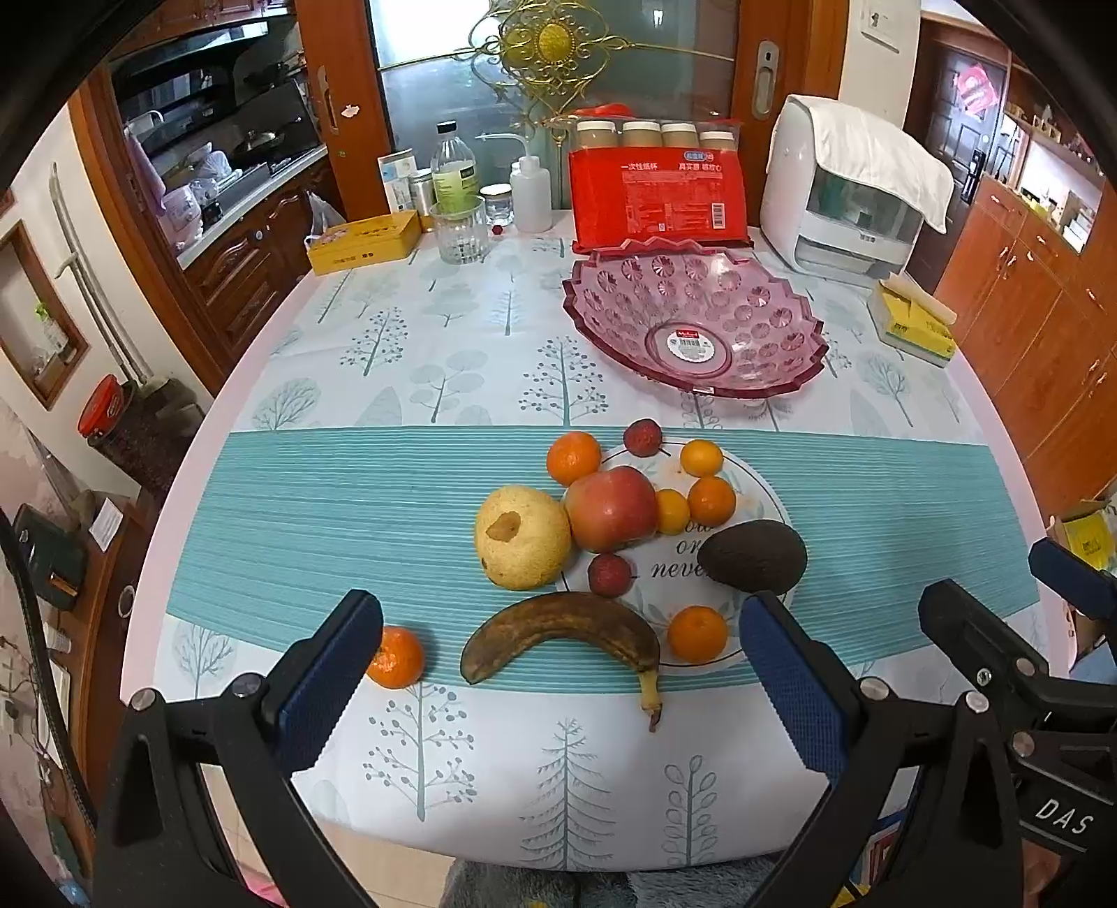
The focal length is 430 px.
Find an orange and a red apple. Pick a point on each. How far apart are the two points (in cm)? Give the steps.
Orange: pixel (397, 663), depth: about 24.9 cm
Red apple: pixel (611, 506), depth: about 28.3 cm
Offset across the image: about 17.4 cm
Depth offset = 28.3 - 24.9 = 3.4 cm
Straight-line distance = sqrt(offset across the image^2 + depth offset^2) = sqrt(17.4^2 + 3.4^2) = 17.7 cm
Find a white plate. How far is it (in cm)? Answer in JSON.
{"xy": [669, 581], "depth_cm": 30.8}
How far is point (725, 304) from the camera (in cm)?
46.2
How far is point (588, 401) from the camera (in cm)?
40.6
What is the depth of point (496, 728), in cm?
25.3
